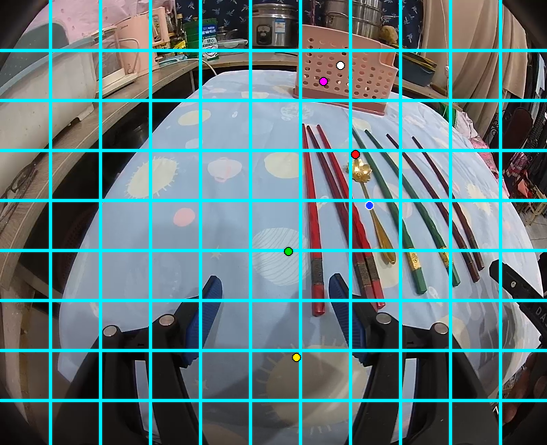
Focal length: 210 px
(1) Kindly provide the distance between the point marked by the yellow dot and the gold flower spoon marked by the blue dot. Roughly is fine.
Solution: 0.15 m
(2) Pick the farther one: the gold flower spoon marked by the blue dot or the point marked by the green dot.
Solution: The gold flower spoon marked by the blue dot
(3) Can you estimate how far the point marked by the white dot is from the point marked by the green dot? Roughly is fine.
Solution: 0.33 m
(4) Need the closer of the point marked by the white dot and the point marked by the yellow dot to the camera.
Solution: The point marked by the yellow dot
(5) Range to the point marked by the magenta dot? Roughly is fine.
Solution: 0.30 m
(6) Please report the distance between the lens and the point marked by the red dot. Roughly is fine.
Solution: 0.23 m
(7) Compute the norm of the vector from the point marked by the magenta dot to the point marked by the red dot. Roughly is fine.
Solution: 0.18 m
